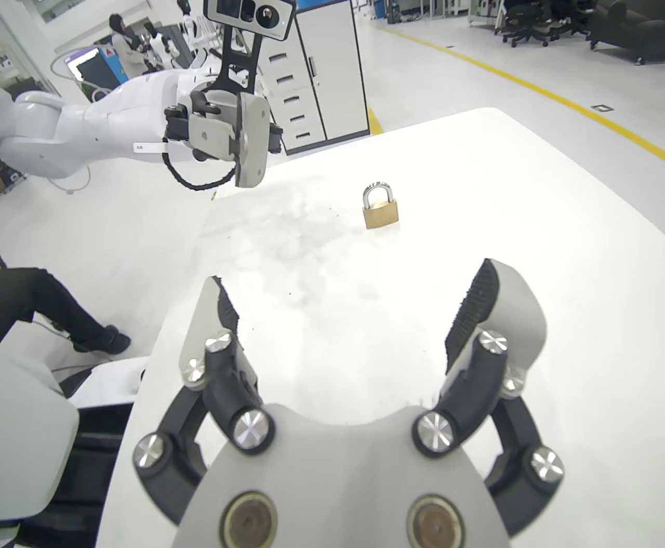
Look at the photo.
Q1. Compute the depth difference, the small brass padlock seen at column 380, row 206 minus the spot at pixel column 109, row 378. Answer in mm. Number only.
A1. -369

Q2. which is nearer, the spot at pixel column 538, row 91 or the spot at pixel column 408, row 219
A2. spot at pixel column 408, row 219

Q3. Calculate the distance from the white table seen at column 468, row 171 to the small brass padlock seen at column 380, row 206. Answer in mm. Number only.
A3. 161

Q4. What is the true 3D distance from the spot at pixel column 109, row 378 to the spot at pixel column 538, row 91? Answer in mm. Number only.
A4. 3323

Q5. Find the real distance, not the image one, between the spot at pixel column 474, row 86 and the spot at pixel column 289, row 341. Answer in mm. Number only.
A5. 3086

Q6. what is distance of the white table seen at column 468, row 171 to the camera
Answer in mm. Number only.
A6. 365

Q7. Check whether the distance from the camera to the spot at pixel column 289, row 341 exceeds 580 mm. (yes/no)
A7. no

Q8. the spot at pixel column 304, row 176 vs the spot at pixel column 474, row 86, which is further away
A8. spot at pixel column 474, row 86

